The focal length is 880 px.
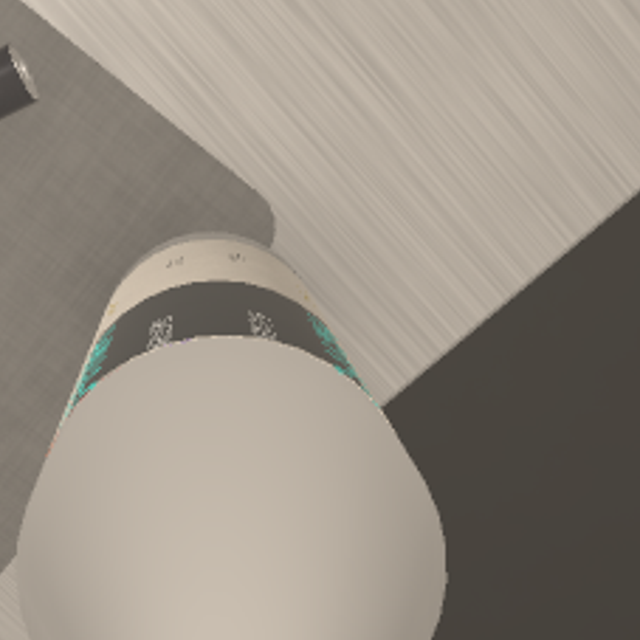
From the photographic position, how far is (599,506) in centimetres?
126.0

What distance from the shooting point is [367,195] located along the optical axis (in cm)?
27.3

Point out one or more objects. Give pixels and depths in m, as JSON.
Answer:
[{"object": "bottle", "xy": [235, 624], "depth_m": 0.100}]

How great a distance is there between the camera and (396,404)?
46.65 inches

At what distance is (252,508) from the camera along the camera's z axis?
0.370ft
